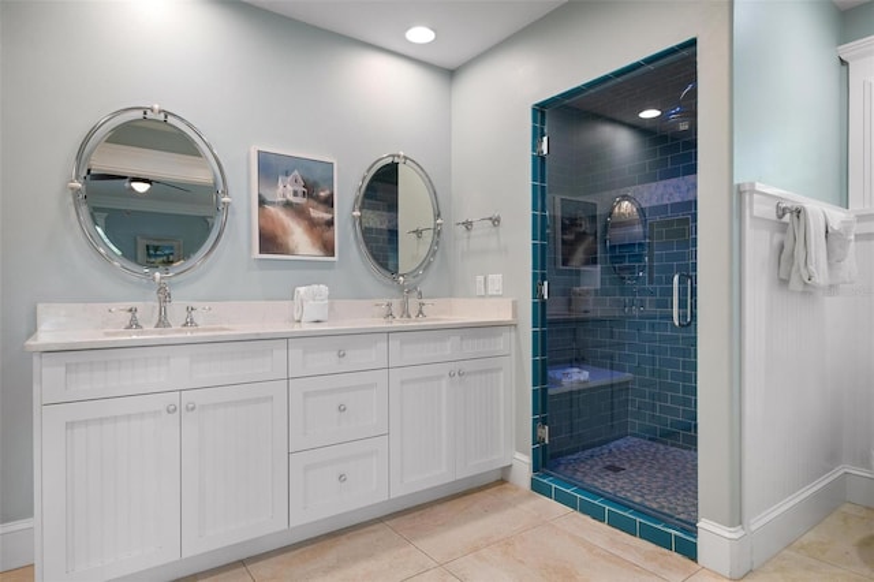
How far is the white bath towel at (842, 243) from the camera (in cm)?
215.2
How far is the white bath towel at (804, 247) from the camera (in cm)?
202.1
